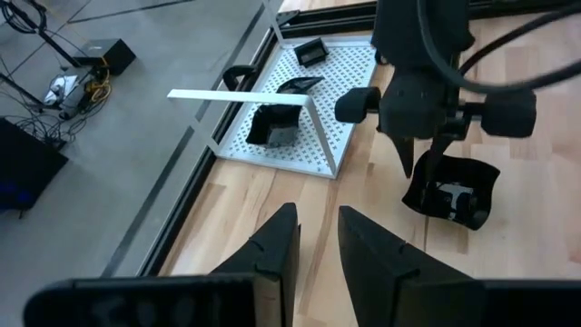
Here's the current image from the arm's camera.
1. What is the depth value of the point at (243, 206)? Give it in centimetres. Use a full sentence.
The point at (243, 206) is at a depth of 46.1 cm.
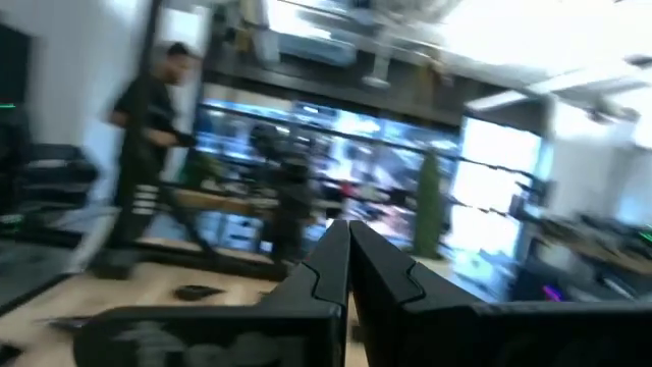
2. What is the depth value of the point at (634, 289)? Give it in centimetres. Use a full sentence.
The point at (634, 289) is at a depth of 255.0 cm.
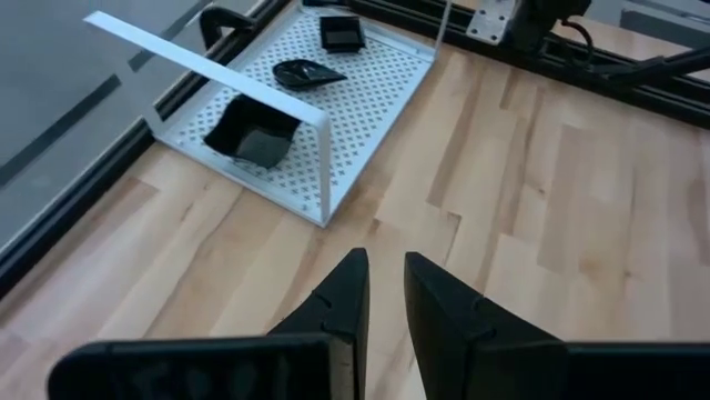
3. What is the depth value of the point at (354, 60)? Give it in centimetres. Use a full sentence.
The point at (354, 60) is at a depth of 50.5 cm.
